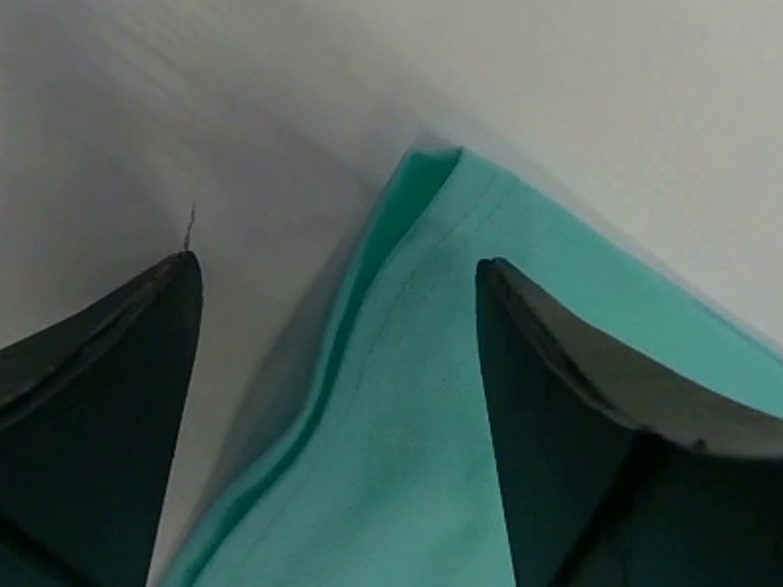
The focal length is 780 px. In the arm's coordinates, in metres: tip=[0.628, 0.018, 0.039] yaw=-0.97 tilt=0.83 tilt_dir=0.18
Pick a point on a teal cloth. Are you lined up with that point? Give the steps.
Teal cloth: pixel (362, 536)
Spot straight below the gripper: (312, 252)
Error right in the image ≈ 0.013 m
Error up in the image ≈ -0.071 m
Image right, in the arm's axes = (cos(yaw), sin(yaw)) = (cos(-0.97), sin(-0.97)) = (0.565, -0.825)
Image up, in the arm's axes = (-sin(yaw), cos(yaw)) = (0.825, 0.565)
Move = error right × image right + error up × image up = 0.013 × (0.565, -0.825) + (-0.071) × (0.825, 0.565) = (-0.051, -0.051) m
Goal = tip + move = (0.628, 0.018) + (-0.051, -0.051) = (0.577, -0.033) m
Distance to move = √((-0.051)² + (-0.051)²) = 0.072 m
Lined up (within 0.02 m)? 0.072 ≥ 0.02, so no
